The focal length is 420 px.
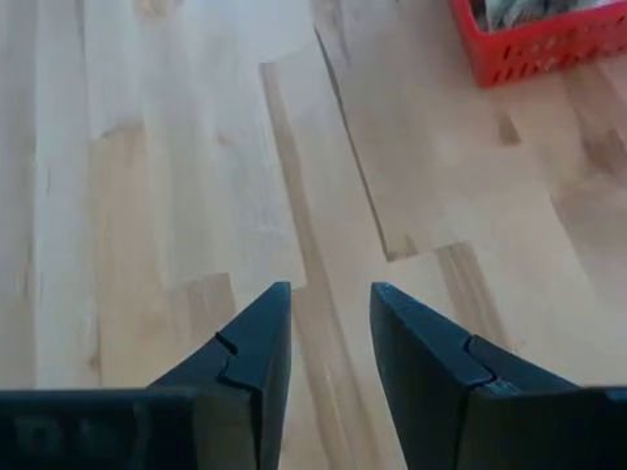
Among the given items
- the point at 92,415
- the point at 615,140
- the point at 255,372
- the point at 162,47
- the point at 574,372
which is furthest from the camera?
the point at 162,47

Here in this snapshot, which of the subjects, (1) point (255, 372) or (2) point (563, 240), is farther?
(2) point (563, 240)

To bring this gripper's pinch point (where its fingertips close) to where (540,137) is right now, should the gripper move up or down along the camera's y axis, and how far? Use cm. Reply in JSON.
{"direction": "up", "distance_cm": 7.0}

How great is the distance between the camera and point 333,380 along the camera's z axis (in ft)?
0.702

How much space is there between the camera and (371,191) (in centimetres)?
24.0

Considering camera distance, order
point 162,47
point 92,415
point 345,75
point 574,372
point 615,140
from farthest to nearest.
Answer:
point 162,47 → point 345,75 → point 615,140 → point 574,372 → point 92,415

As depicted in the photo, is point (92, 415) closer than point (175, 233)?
Yes

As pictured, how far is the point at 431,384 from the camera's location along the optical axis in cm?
7.3

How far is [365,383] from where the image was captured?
0.211 m

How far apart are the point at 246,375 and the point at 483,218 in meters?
0.190

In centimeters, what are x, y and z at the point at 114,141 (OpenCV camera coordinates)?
(-13.9, -6.5, 29.1)

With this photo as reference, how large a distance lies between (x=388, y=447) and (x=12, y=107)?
0.359 metres

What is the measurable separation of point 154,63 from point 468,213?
0.789 feet

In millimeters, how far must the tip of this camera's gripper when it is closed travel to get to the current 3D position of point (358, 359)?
115

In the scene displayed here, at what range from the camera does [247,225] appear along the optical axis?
250mm

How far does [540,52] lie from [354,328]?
6.52 inches

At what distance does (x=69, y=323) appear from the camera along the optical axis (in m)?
0.255

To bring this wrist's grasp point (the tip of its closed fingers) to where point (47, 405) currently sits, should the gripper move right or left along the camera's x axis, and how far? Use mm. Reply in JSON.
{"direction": "left", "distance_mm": 28}

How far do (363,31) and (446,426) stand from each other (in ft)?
0.856

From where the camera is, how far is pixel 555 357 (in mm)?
197

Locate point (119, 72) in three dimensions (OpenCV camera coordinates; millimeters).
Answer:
(-144, -121, 309)

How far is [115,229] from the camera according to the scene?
26.9cm

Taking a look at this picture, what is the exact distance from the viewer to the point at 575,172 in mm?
220

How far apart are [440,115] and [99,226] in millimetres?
223

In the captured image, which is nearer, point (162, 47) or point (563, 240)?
point (563, 240)

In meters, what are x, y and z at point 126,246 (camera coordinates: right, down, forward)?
(-0.118, 0.007, 0.264)

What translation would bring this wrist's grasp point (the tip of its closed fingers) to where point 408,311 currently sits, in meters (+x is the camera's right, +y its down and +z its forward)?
(0.013, -0.002, -0.021)
